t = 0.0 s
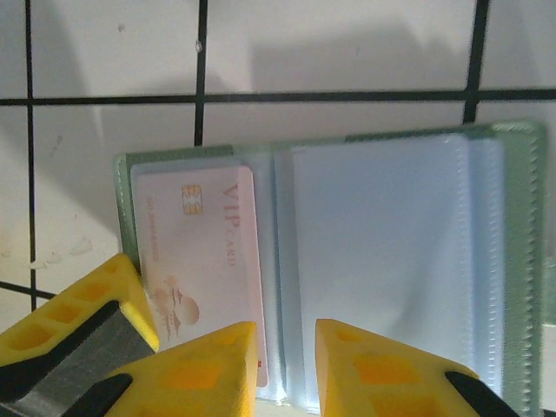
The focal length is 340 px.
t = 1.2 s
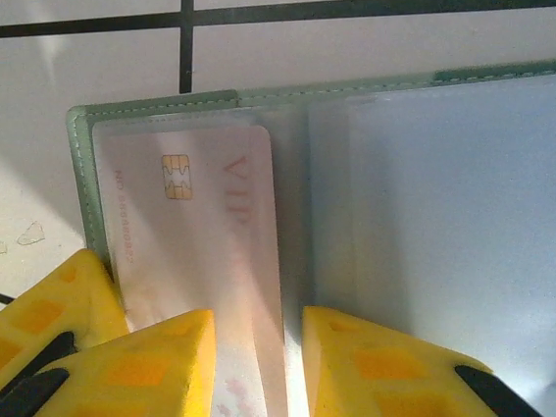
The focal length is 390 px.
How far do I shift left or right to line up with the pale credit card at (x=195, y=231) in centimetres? left by 1.6 centimeters
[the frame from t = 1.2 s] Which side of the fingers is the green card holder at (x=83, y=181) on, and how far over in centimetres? left by 5.6 centimeters
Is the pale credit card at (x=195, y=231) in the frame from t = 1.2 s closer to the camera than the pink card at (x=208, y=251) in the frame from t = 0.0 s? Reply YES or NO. YES
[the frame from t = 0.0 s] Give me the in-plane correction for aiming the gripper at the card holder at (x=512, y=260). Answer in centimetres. right by 7.2 centimeters / up by 1.1 centimeters
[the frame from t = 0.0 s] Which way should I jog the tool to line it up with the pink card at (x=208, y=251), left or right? left
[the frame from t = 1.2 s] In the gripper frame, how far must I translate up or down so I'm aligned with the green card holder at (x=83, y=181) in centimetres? up by 1.8 centimeters
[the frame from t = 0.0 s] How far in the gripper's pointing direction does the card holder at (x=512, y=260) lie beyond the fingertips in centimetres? 2.1 centimeters
